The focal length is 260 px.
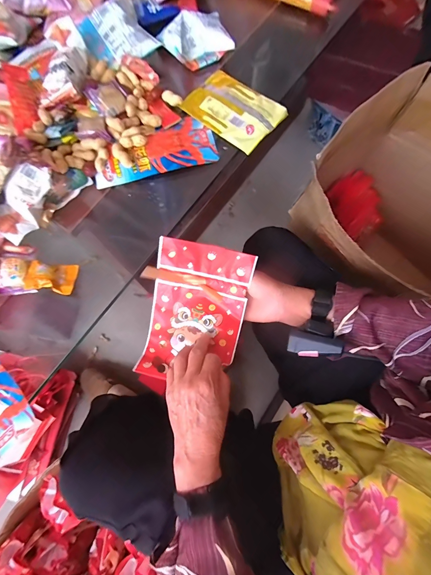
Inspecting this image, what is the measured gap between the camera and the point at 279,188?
0.941m

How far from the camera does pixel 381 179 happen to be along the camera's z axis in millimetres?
782

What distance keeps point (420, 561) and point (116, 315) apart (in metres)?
0.842

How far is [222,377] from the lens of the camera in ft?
1.139

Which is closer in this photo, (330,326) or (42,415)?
(330,326)

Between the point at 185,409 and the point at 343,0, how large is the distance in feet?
4.727

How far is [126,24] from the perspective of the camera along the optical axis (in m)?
0.460

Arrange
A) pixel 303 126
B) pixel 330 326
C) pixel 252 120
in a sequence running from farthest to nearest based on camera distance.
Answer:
pixel 303 126, pixel 252 120, pixel 330 326

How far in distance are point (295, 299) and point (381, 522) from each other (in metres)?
0.252

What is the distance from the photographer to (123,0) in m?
0.476

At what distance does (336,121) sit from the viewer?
0.842 meters

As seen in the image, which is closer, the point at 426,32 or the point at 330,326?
the point at 330,326

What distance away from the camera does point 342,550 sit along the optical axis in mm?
202

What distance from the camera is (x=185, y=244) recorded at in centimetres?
39.7

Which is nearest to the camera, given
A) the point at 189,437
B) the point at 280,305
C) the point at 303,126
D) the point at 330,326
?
the point at 189,437

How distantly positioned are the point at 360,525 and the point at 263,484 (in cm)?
39.2

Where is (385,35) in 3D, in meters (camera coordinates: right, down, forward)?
(0.448, -0.656, 0.777)

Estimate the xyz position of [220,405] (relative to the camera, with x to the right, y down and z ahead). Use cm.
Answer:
(0.6, 15.0, 31.2)

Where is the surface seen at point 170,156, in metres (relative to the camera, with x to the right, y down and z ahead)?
(-0.070, -0.199, 0.430)

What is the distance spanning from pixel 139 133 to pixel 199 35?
0.643ft

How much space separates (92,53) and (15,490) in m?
1.049

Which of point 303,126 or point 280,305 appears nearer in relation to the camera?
point 280,305

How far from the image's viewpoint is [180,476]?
283 millimetres
